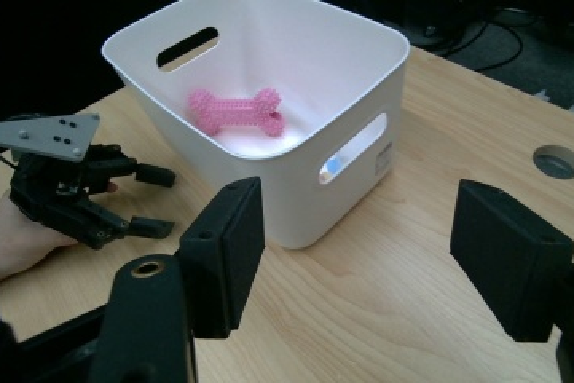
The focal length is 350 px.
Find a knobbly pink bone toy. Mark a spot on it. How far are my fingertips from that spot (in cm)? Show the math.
Where the fingertips would meet: pixel (356, 211), depth ≈ 11.2 cm
Knobbly pink bone toy: pixel (219, 112), depth ≈ 41.4 cm
Ahead = object depth − fingertip depth = 41.4 − 11.2 = 30.2 cm
Right of the fingertips ≈ -14.1 cm
Down from the fingertips ≈ -10.1 cm
Distance = √(ahead² + right² + down²) = √(30.2² + (-14.1)² + (-10.1)²) = 34.8 cm
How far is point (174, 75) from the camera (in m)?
0.398
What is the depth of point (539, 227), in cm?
7.4
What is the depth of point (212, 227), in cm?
7.3
